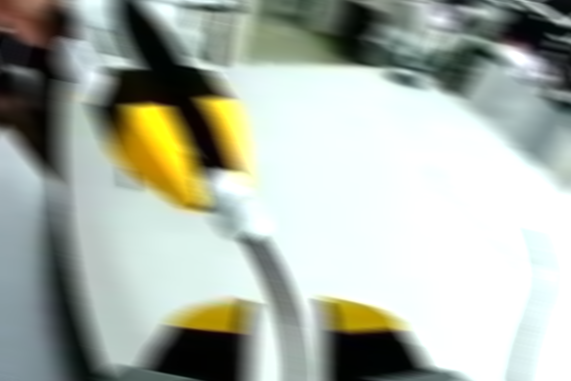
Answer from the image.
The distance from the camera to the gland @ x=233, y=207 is 4 inches.
